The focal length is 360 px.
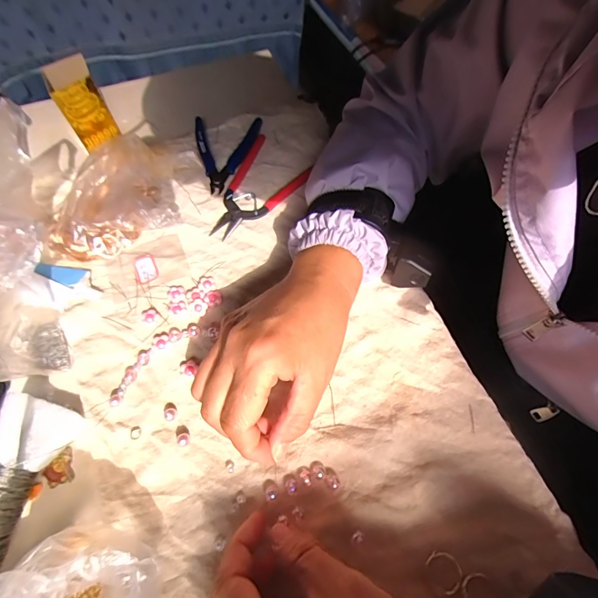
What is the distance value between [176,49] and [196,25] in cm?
11.6

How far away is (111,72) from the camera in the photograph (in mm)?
936

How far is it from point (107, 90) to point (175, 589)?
548 millimetres

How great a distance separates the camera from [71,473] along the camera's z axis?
0.257 meters

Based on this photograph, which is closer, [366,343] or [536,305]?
[536,305]

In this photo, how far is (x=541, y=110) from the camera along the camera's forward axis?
160 mm

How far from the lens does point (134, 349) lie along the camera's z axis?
297 millimetres

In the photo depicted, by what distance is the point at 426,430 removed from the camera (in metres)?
0.262

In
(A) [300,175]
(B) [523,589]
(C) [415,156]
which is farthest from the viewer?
(A) [300,175]

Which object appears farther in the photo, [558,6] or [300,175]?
[300,175]

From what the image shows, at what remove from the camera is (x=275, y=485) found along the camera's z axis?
248 millimetres

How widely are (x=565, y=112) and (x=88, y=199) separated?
1.179 ft

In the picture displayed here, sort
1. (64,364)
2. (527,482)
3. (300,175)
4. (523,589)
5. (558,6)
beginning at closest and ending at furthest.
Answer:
(558,6) → (523,589) → (527,482) → (64,364) → (300,175)

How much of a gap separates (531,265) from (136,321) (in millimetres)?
292

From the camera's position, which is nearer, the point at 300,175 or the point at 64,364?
the point at 64,364

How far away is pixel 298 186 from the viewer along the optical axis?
382 mm

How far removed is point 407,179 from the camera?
1.001ft

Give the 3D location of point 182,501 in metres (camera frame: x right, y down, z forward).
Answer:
(-0.080, 0.139, 0.244)

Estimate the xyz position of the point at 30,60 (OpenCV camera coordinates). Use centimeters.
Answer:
(-62.7, -55.8, 83.5)

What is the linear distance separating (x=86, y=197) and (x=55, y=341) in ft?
0.440

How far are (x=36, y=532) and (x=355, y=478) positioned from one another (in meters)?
0.217

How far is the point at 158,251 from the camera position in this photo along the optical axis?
34.1cm

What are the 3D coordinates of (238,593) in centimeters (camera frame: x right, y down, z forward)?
(-3.1, 15.1, 18.3)
